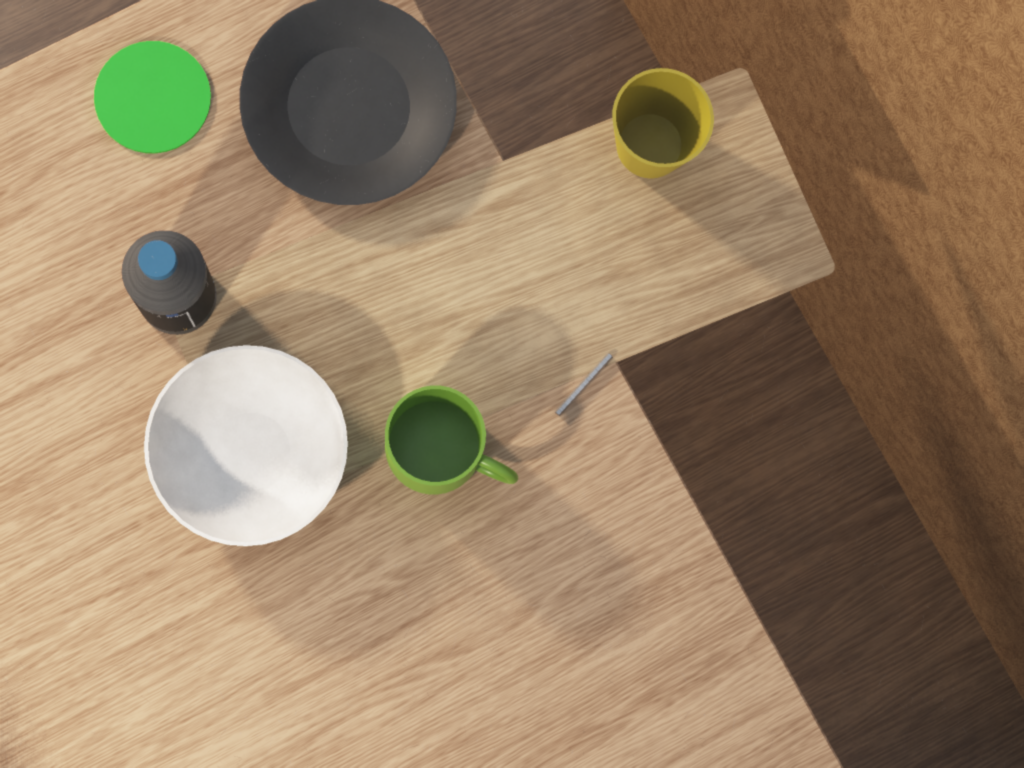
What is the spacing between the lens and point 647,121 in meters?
1.766

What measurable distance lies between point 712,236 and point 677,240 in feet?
0.105

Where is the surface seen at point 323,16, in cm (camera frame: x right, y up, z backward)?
(-16.9, 32.9, -175.0)

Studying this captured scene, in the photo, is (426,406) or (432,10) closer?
(426,406)

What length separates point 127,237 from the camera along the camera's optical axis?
1.725 m

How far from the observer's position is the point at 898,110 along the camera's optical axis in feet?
6.006

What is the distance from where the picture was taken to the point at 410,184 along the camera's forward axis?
172.4 cm

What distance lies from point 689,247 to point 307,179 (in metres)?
0.346

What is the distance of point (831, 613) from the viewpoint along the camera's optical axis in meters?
2.385

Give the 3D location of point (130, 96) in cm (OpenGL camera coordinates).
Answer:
(-34.0, 25.6, -174.1)

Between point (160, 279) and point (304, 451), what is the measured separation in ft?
0.701

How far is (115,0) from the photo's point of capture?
8.041ft

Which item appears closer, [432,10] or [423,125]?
[423,125]

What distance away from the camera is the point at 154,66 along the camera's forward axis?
1747 mm

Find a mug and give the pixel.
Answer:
(439,441)

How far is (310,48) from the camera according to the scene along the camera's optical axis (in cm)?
175.5

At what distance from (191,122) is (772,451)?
0.958 m
